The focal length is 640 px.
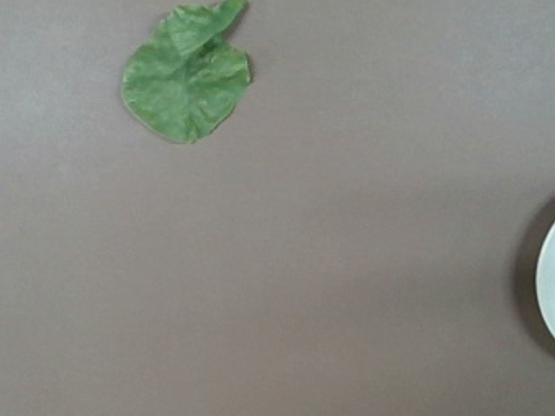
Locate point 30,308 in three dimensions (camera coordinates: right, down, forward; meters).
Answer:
(-0.243, 0.099, 0.606)

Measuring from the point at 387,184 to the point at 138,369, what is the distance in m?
0.304

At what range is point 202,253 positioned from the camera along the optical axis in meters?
0.610

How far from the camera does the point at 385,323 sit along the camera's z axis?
630 millimetres

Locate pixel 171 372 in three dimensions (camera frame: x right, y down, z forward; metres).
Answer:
(-0.107, 0.165, 0.623)

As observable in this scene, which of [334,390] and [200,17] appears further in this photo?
[334,390]

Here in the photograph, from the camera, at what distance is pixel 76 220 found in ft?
1.964

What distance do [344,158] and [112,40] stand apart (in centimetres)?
24.2

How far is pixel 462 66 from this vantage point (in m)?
0.604

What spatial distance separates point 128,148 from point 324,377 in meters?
0.296

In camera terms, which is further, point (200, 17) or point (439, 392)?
point (439, 392)

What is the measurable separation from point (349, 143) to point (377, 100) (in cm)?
4.7

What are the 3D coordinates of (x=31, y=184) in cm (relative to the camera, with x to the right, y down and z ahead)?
(-23.4, -2.2, 59.2)

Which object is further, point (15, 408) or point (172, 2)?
point (15, 408)

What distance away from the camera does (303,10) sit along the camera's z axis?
589 millimetres

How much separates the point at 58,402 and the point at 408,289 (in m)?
0.368

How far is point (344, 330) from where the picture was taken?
62.8 cm

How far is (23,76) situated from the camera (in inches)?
22.81

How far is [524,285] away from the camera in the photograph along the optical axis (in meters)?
0.634

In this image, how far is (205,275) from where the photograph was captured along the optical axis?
61.3cm

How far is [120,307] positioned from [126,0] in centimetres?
28.8
